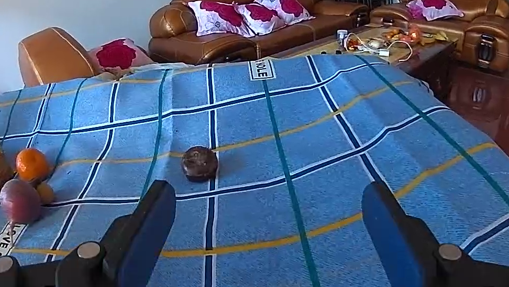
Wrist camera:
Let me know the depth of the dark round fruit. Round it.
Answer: 13 in
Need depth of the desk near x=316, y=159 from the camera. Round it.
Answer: 13 in
